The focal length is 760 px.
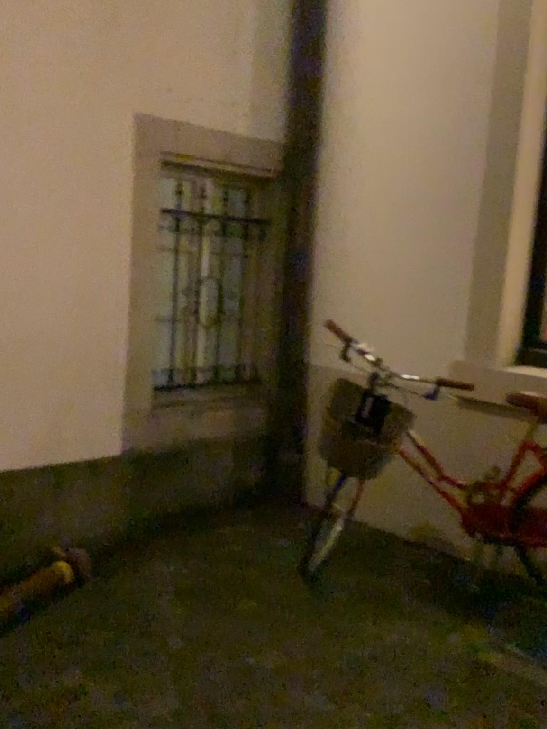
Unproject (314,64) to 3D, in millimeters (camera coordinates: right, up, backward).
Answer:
(211, 1567, -3965)

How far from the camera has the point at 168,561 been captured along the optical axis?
3480mm

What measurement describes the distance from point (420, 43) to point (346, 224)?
0.91 m

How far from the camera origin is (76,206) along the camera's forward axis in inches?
129

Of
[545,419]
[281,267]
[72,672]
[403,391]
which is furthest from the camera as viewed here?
[281,267]

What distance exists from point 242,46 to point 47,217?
137 cm

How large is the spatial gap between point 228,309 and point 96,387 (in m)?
1.01

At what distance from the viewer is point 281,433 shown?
4.20 meters

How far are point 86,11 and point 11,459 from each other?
192cm

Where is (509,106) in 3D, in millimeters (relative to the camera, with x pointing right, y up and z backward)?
(980, 1069, -3160)

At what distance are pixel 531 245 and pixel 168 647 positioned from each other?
2.20m

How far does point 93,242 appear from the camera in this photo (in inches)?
133

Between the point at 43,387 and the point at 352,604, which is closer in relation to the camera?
the point at 352,604

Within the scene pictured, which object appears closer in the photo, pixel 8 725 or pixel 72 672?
pixel 8 725

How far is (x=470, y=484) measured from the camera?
126 inches

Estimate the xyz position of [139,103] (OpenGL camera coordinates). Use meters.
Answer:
(-0.60, 1.17, -3.41)

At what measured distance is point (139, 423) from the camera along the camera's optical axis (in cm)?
371

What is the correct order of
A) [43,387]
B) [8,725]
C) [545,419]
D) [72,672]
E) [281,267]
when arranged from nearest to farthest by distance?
[8,725], [72,672], [545,419], [43,387], [281,267]

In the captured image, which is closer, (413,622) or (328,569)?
(413,622)

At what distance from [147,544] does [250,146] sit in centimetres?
205

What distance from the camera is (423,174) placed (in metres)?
3.51

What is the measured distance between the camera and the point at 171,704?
2.37 meters

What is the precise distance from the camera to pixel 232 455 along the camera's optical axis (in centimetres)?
410
